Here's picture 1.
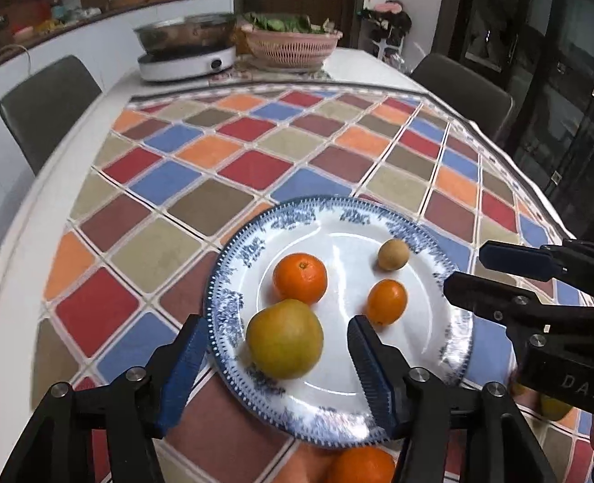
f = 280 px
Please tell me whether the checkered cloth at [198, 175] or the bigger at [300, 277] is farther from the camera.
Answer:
the checkered cloth
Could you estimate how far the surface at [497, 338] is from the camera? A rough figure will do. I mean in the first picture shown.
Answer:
about 20 cm
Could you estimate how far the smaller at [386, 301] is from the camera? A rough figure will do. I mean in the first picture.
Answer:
about 19 cm
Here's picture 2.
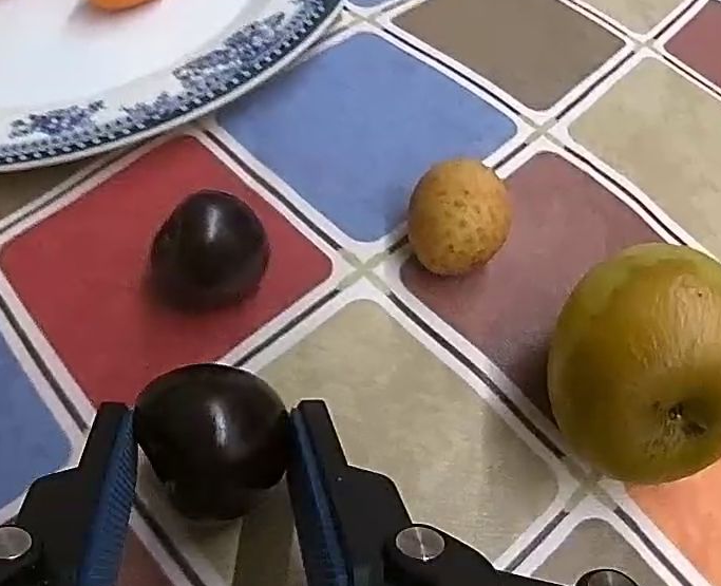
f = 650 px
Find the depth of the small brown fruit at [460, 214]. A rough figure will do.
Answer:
about 15 cm
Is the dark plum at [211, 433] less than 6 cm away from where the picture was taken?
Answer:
nope
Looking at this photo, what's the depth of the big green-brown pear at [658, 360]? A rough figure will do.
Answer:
about 11 cm
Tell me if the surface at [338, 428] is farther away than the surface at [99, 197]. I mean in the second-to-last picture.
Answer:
nope
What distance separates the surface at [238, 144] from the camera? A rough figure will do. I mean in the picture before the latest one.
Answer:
about 35 cm
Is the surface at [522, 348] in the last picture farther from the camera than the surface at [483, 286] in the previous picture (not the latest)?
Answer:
yep
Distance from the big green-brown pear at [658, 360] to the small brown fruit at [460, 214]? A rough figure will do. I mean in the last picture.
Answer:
about 6 cm
